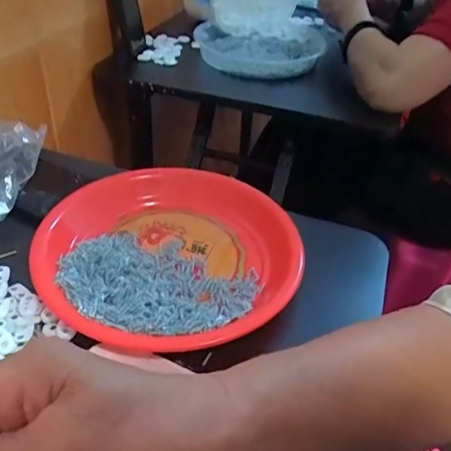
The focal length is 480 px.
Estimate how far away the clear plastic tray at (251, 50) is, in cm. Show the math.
Endpoints: (193, 38), (326, 46)
Real size ≈ 23.7 cm
Size in pixels = √((326 − 193)² + (46 − 38)²) = 133 px
Distance from the camera = focal length × real size ÷ size in pixels = 480 × 23.7 ÷ 133 = 85.5 cm
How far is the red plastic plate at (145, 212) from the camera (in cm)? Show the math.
Endpoints: (27, 261), (305, 259)
Real size ≈ 24.8 cm
Size in pixels = √((305 − 27)² + (261 − 259)²) = 278 px
Distance from the camera = focal length × real size ÷ size in pixels = 480 × 24.8 ÷ 278 = 42.8 cm
